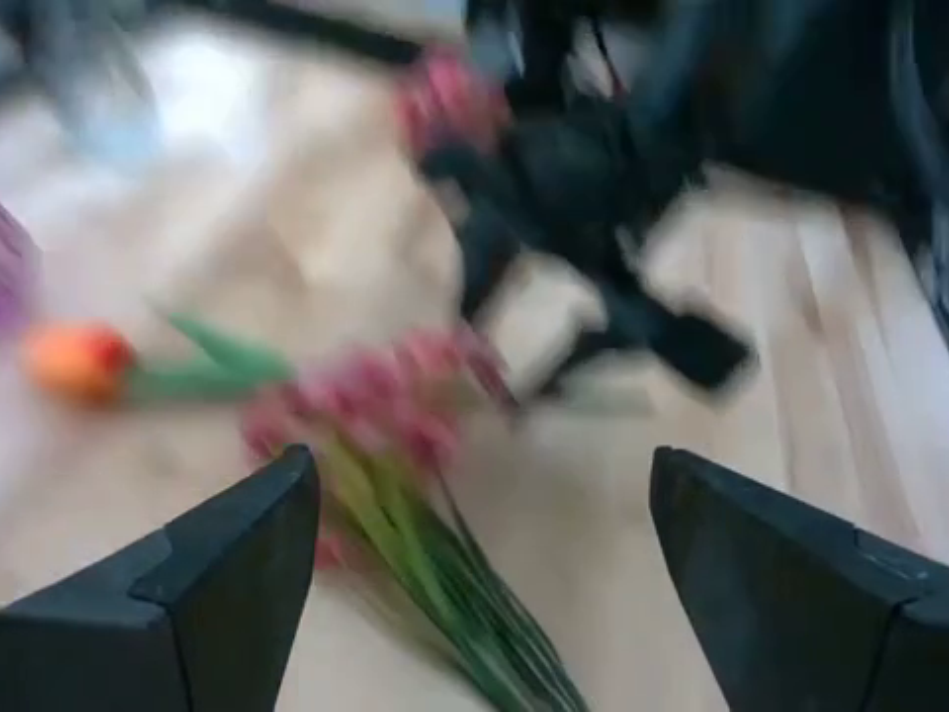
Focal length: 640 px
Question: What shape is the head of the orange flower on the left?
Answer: Rounded, roughly egg-shaped.

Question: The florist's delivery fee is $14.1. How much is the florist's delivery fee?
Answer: The delivery fee is $14.1.

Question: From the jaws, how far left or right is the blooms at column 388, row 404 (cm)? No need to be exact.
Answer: 3 cm to the left

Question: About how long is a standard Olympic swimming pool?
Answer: An Olympic swimming pool is 50 metres long.

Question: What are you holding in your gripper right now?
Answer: You don't appear to be holding anything; your jaws are open.

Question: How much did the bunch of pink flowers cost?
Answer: Can't tell from the photo.

